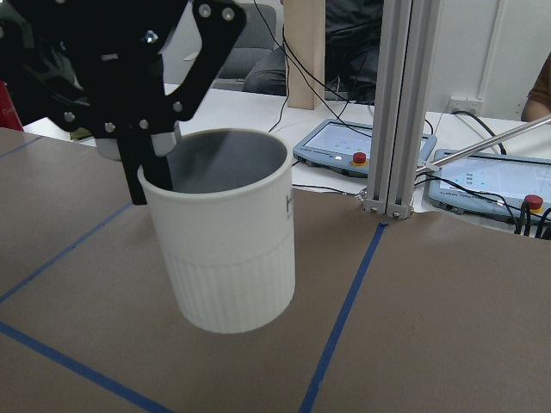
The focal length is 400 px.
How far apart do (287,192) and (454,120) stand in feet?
3.31

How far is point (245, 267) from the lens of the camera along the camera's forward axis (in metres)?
0.28

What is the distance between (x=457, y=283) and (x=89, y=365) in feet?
1.38

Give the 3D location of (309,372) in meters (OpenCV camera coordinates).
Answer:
(0.032, 0.164, 0.390)

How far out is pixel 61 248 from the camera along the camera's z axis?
0.57 metres

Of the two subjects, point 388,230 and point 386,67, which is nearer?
point 386,67

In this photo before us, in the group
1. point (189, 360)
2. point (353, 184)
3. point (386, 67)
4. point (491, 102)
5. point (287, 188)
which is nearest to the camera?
point (287, 188)

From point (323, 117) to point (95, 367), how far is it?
952mm

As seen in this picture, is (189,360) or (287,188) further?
(189,360)

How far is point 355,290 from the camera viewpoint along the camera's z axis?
47.5 cm

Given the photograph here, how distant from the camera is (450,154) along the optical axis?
33.18 inches

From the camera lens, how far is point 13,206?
672mm

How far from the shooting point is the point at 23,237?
0.60 meters

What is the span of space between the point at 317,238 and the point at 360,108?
78.5 cm

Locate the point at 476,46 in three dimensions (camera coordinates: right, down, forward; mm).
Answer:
(1056, -842, 2098)

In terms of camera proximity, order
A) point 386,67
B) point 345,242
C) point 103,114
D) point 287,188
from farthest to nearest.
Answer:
1. point 345,242
2. point 386,67
3. point 287,188
4. point 103,114

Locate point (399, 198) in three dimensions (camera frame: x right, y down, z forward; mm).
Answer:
(174, -10, 566)

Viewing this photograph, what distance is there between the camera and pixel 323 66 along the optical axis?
124.9 centimetres

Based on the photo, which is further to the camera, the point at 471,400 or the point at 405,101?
the point at 405,101

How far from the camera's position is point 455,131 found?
1.06 metres

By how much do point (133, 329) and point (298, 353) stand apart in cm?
18.6

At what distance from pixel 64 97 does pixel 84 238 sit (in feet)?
1.32

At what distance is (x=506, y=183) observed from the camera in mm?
785
